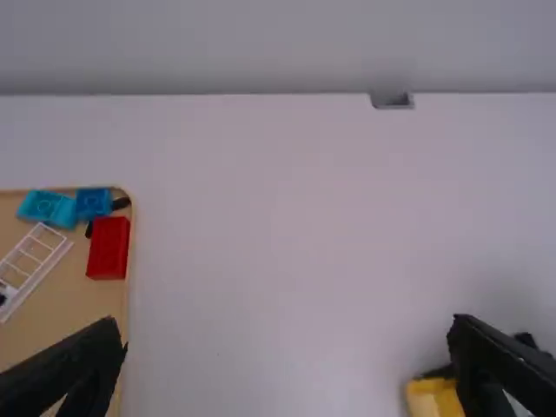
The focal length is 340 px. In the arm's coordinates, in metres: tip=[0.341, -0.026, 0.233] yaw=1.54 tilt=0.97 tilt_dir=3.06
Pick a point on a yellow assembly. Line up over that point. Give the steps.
Yellow assembly: pixel (434, 398)
Spot straight below the gripper: (267, 381)
Error right in the picture ≈ 0.151 m
Error up in the picture ≈ -0.015 m
Picture right, in the arm's axes = (cos(yaw), sin(yaw)) = (cos(1.54), sin(1.54)) = (0.031, 1.000)
Picture up, in the arm's axes = (-sin(yaw), cos(yaw)) = (-1.000, 0.031)
Move = error right · picture right + error up · picture up = 0.151 · (0.031, 1.000) + (-0.015) · (-1.000, 0.031) = (0.020, 0.151) m
Goal = tip + move = (0.341, -0.026) + (0.020, 0.151) = (0.361, 0.125) m
Length of the move = √(0.020² + 0.151²) = 0.152 m
Already lined up (within 0.02 m)? 0.152 ≥ 0.02, so no
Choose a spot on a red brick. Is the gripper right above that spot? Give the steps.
Red brick: pixel (109, 248)
Spot straight below the gripper: (267, 381)
Error right in the picture ≈ -0.169 m
Error up in the picture ≈ 0.123 m
Picture right, in the arm's axes = (cos(yaw), sin(yaw)) = (cos(1.54), sin(1.54)) = (0.031, 1.000)
Picture up, in the arm's axes = (-sin(yaw), cos(yaw)) = (-1.000, 0.031)
Move = error right · picture right + error up · picture up = -0.169 · (0.031, 1.000) + 0.123 · (-1.000, 0.031) = (-0.128, -0.165) m
Goal = tip + move = (0.341, -0.026) + (-0.128, -0.165) = (0.213, -0.191) m
Length of the move = √((-0.128)² + (-0.165)²) = 0.209 m
Lined up (within 0.02 m)? 0.209 ≥ 0.02, so no
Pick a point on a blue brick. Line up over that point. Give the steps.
Blue brick: pixel (93, 201)
Spot straight below the gripper: (267, 381)
Error right in the picture ≈ -0.196 m
Error up in the picture ≈ 0.174 m
Picture right, in the arm's axes = (cos(yaw), sin(yaw)) = (cos(1.54), sin(1.54)) = (0.031, 1.000)
Picture up, in the arm's axes = (-sin(yaw), cos(yaw)) = (-1.000, 0.031)
Move = error right · picture right + error up · picture up = -0.196 · (0.031, 1.000) + 0.174 · (-1.000, 0.031) = (-0.180, -0.191) m
Goal = tip + move = (0.341, -0.026) + (-0.180, -0.191) = (0.161, -0.217) m
Length of the move = √((-0.180)² + (-0.191)²) = 0.262 m
Already lined up (within 0.02 m)? 0.262 ≥ 0.02, so no
